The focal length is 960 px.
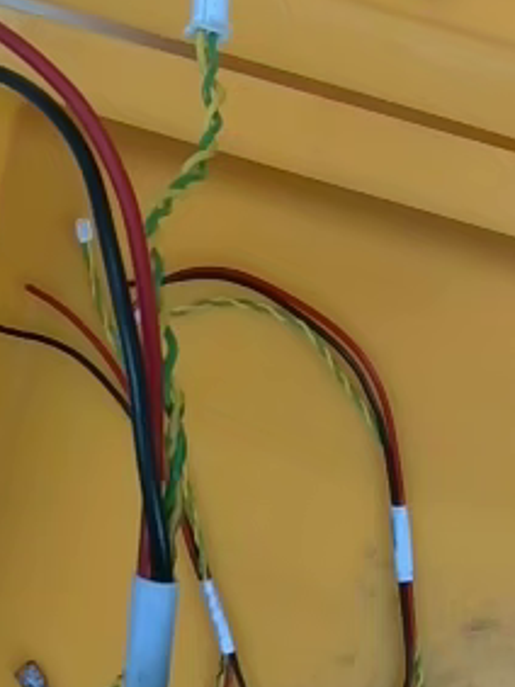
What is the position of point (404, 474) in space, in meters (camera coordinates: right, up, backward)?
(0.039, -0.036, -0.269)

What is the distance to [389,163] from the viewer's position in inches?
7.24

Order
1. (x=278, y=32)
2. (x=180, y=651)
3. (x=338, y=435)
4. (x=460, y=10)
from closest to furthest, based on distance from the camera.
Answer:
(x=278, y=32), (x=460, y=10), (x=338, y=435), (x=180, y=651)

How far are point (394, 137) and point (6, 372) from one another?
0.134 metres

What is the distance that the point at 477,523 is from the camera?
10.76 inches

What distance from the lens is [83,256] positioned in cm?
25.4

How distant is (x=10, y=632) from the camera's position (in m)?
0.288

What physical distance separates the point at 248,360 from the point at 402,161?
0.091 meters

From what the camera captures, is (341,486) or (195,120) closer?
(195,120)

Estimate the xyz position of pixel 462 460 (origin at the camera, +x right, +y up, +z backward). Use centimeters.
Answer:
(5.5, -3.1, -26.8)

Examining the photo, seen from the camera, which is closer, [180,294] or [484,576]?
[180,294]

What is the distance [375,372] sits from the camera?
259 mm

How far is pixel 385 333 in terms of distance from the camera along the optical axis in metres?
0.259

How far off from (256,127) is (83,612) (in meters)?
0.167

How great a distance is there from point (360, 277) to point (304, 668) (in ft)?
0.389

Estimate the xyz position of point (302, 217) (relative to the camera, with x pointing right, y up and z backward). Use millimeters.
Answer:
(11, 33, -250)

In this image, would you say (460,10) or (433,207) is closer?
(433,207)

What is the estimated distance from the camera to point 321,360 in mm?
260

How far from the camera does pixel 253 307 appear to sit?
25.6cm

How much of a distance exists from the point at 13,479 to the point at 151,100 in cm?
13.6

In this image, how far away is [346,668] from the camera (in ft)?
0.943

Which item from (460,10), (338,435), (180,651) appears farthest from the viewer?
(180,651)
